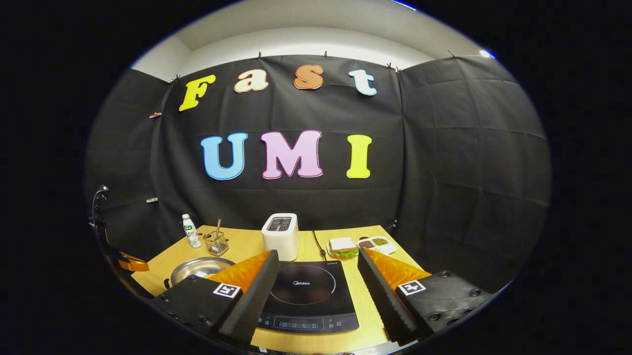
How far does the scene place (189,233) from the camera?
558mm

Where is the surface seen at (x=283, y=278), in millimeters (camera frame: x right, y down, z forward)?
(-108, 349, 415)

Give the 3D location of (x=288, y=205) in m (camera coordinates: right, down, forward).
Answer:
(-0.180, 0.168, 0.977)

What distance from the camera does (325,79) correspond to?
0.874 meters

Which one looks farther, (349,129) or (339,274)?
(349,129)

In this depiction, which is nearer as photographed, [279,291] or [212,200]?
[279,291]

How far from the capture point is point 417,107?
83.7 centimetres

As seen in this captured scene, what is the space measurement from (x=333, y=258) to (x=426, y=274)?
58.9cm

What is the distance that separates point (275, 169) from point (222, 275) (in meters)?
0.878

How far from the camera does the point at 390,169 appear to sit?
1.015 meters

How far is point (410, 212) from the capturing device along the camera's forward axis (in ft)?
3.175

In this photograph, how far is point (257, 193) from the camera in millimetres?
943

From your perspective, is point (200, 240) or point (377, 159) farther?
point (377, 159)

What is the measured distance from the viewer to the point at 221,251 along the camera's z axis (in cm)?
58.8

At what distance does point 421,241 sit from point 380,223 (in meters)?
0.355

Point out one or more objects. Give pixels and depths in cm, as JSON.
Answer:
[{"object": "pot", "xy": [200, 268], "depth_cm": 39.5}, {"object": "cooktop", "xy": [306, 290], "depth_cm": 35.6}]

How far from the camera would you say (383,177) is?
40.05 inches

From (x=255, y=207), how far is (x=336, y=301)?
2.661 feet
